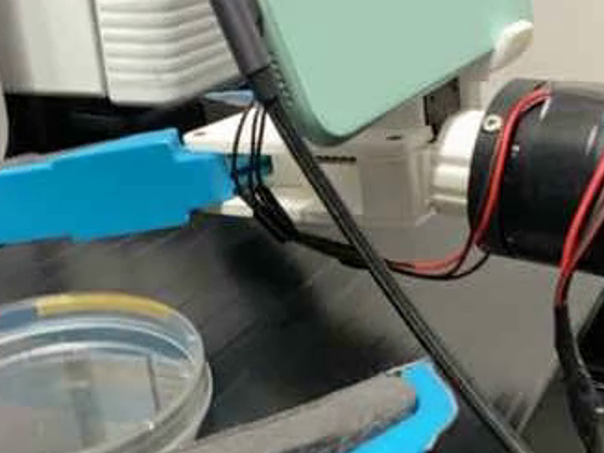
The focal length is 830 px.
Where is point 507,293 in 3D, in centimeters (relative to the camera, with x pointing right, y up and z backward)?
(8.7, -2.8, -34.8)

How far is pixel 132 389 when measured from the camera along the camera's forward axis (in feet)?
0.93

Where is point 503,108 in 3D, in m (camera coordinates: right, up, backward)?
(0.062, 0.036, -0.260)

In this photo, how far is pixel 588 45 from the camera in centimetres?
63.8

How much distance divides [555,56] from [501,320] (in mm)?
382

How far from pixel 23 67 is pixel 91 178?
184mm

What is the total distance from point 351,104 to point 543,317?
151 millimetres

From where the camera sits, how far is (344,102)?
0.723ft

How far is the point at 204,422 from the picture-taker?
26.8 cm

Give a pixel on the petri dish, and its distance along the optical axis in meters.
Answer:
(41, 400), 0.279 meters

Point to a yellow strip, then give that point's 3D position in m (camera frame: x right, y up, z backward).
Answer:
(106, 304), at (-0.074, -0.030, -0.317)

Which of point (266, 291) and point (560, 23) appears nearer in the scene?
point (266, 291)

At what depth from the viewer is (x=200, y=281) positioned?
14.41 inches

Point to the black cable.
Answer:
(495, 424)

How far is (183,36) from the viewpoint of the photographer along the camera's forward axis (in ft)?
1.55

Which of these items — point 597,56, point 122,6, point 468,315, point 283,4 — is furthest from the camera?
point 597,56

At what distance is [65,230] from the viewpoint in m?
0.33

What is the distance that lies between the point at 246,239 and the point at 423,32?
0.18 m

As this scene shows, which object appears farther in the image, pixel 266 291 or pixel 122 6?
pixel 122 6

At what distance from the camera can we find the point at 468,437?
10.11 inches
